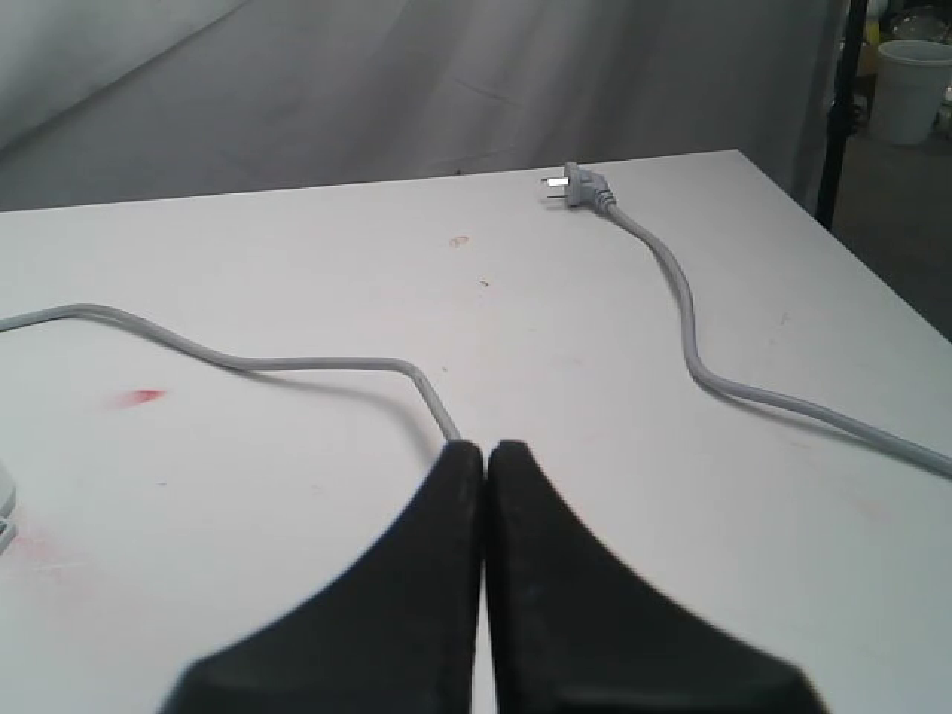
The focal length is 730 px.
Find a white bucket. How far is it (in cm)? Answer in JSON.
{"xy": [914, 66], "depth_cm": 242.5}
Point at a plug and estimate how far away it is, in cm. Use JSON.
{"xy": [586, 186], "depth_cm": 59.7}
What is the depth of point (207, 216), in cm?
62.4
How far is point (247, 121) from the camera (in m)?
0.909
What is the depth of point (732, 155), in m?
0.681
